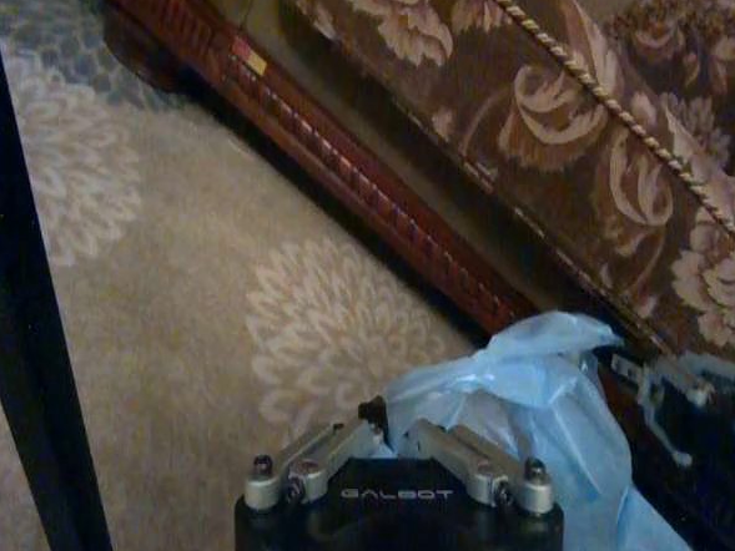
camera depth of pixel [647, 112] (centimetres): 57.0
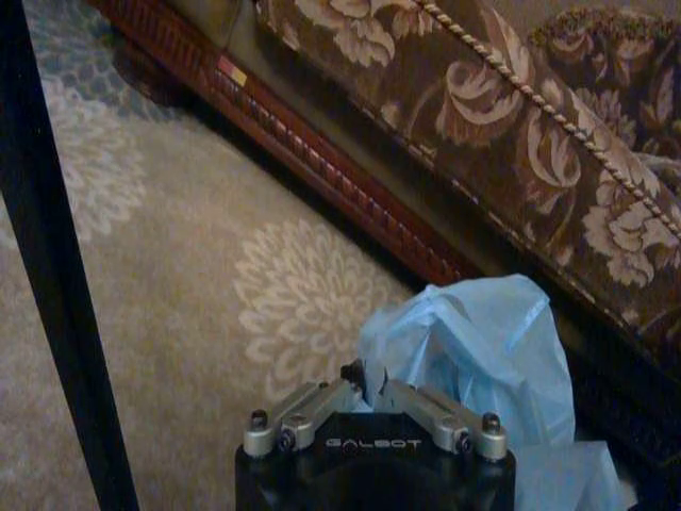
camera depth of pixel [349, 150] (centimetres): 72.4
